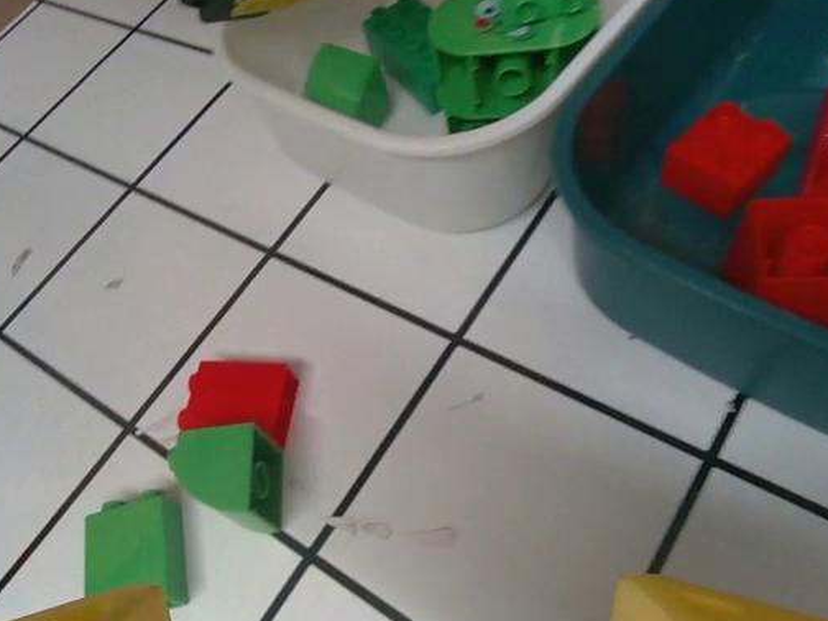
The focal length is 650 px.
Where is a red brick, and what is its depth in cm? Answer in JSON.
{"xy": [240, 396], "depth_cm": 25.0}
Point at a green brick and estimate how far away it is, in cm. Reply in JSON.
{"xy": [229, 473], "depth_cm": 21.8}
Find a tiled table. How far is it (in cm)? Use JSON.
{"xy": [539, 472], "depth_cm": 22.7}
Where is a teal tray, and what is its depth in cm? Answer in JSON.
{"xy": [671, 304], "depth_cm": 19.4}
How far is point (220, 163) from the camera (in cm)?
33.4
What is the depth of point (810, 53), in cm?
28.0
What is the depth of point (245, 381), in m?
0.252
